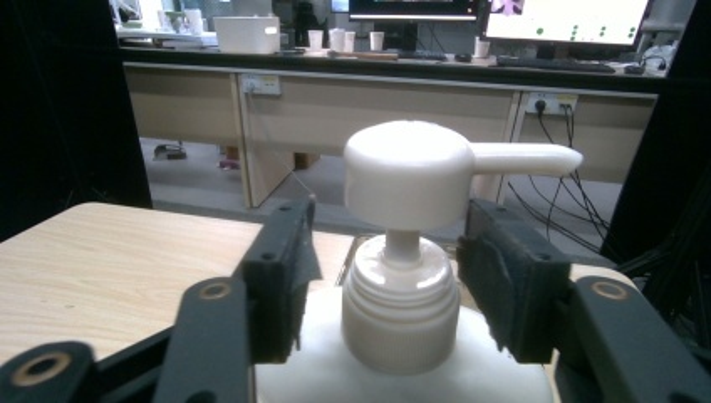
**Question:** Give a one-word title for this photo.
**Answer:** Gripping

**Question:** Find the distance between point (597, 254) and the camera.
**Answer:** About 1.40 m

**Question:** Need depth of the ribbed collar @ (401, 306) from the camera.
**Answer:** About 0.09 m

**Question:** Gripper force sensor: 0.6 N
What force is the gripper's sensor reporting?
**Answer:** The gripper's force sensor reads 0.6 N.

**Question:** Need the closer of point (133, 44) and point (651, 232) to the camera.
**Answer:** Point (651, 232)

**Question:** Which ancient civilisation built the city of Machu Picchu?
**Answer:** Machu Picchu was built by the Inca civilisation.

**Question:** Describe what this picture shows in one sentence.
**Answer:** A dark two-fingered gripper is positioned around the top of a white pump bottle, with a long desk holding monitors and cups in the background.

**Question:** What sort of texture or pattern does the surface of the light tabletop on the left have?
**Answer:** It has a pale wood-grain pattern.

